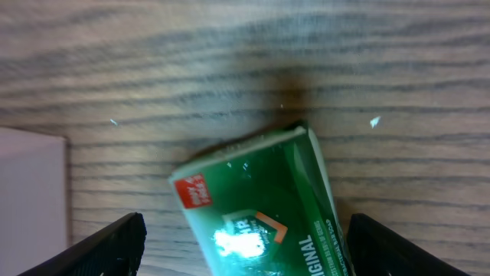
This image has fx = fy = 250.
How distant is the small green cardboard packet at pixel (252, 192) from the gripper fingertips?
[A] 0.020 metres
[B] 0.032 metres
[A] 0.020 metres
